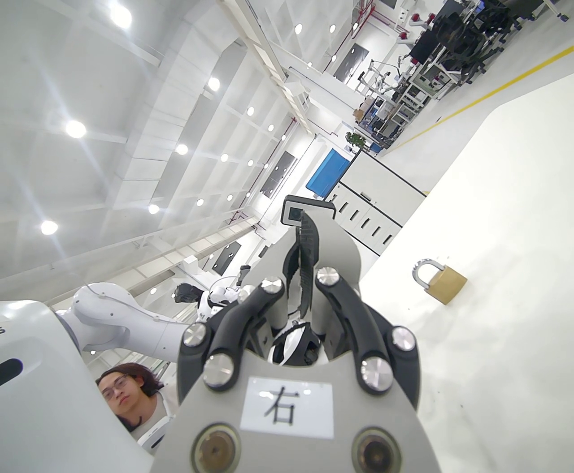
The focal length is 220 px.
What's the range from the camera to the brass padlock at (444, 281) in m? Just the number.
0.26
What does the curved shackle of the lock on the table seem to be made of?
The shackle seems to be made of metal.
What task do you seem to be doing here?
Picking up a padlock
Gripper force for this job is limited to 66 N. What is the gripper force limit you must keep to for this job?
The gripper force limit is 66 N.
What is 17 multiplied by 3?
Fifty-one
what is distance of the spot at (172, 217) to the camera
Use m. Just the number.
4.67
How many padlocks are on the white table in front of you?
There is one padlock on the table.
